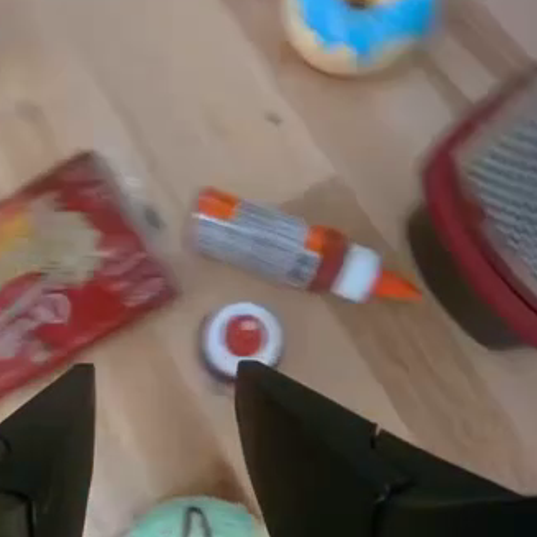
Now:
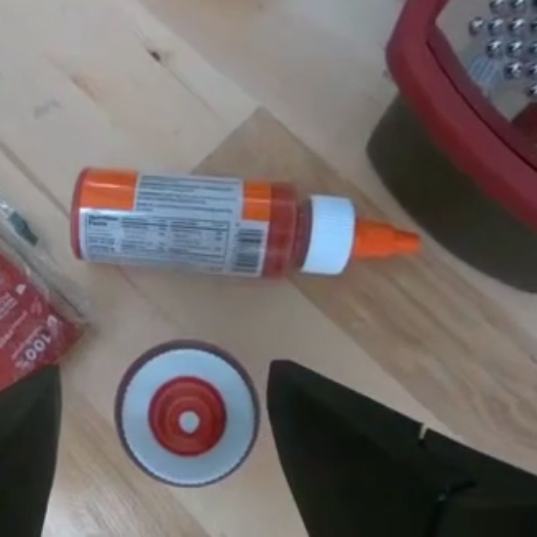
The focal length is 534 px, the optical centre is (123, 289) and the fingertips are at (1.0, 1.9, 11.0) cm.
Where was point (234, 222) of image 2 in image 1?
[297, 248]
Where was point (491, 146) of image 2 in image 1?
[470, 250]
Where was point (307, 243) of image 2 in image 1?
[343, 276]
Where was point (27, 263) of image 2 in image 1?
[147, 240]
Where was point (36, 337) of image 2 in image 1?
[143, 289]
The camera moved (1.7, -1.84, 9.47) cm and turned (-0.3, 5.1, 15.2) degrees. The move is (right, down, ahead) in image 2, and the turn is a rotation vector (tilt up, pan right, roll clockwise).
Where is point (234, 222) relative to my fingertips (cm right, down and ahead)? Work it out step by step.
Same point in image 1: (297, 248)
Lens distortion: small, but there's too little parallax to triangulate reliably
Depth ≈ 17.9 cm
Right of the camera = (x − centre x) × depth / focal length = (234 − 123) × 17.9 / 534 = 3.7 cm
Down from the camera = (y − centre y) × depth / focal length = (222 − 289) × 17.9 / 534 = -2.2 cm
From the fingertips = (right, down, depth) − fingertips = (3.7, -2.2, 17.9) − (1.0, 1.9, 11.0) = (2.7, -4.1, 6.9) cm
If I closed now, would that point be between the fingertips? no
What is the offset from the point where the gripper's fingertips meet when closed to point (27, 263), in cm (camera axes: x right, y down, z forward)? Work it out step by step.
Same point in image 1: (147, 240)
Lens distortion: small
Corrected for the turn = (147, 240) rotated by (0.3, -5.1, -15.2) degrees = (86, 239)
Parallax in x = 86 − 27 = 59 px
Pixels from centre = 86 − 123 = -37 px
Depth = (focal length × move right − pixels from centre × move ahead) / parallax = (534 × 1.7 − (-37) × 9.47) / 59 = (907.8 − (-350.39)) / 59 = 1258.19 / 59 = 21.3 cm
Right of the camera = (x − centre x) × depth / focal length = (27 − 123) × 21.3 / 534 = -3.8 cm
Down from the camera = (y − centre y) × depth / focal length = (263 − 289) × 21.3 / 534 = -1.0 cm
From the fingertips = (right, down, depth) − fingertips = (-3.8, -1.0, 21.3) − (1.0, 1.9, 11.0) = (-4.8, -2.9, 10.3) cm
If I closed now, would that point be between the fingertips? no
